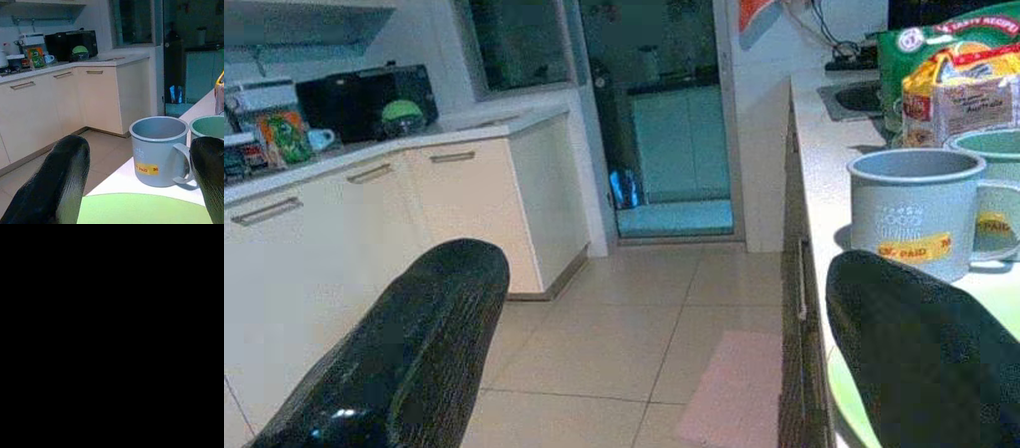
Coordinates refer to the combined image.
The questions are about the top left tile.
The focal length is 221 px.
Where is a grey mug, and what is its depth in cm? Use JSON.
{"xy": [159, 150], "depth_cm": 28.4}
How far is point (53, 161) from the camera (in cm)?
7.3
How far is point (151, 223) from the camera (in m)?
0.243
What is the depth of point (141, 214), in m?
0.256
